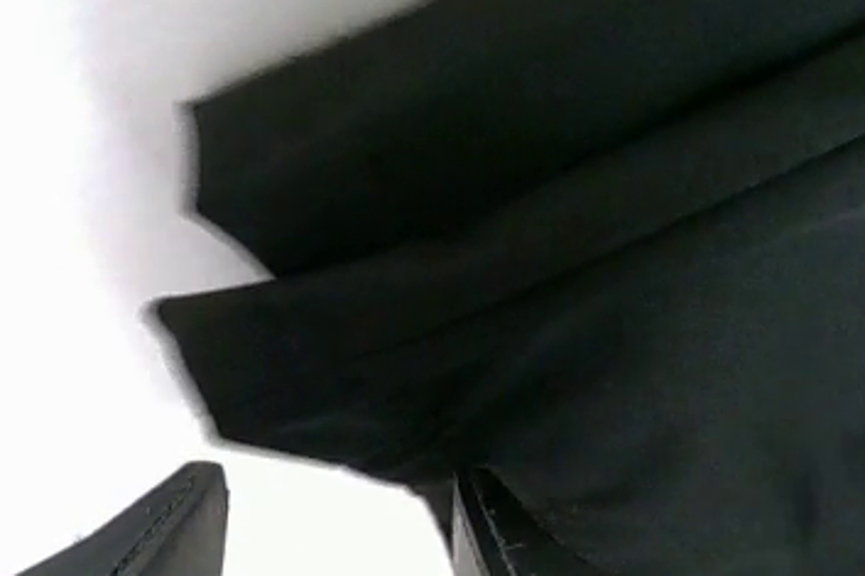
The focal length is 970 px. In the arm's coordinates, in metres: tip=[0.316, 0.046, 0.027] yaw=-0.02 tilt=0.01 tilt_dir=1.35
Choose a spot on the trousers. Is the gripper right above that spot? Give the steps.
Trousers: at (780, 346)
Going straight down, the gripper lands at: (335, 457)
Error right in the picture ≈ 0.068 m
Error up in the picture ≈ 0.015 m
Picture right, in the arm's axes = (cos(yaw), sin(yaw)) = (cos(-0.02), sin(-0.02)) = (1.000, -0.020)
Picture up, in the arm's axes = (-sin(yaw), cos(yaw)) = (0.020, 1.000)
Move = error right * picture right + error up * picture up = 0.068 * (1.000, -0.020) + 0.015 * (0.020, 1.000) = (0.068, 0.014) m
New position = tip + move = (0.316, 0.046) + (0.068, 0.014) = (0.384, 0.060) m
Length of the move = sqrt(0.068^2 + 0.014^2) = 0.069 m
Lined up (within 0.02 m)? 0.069 >= 0.02, so no
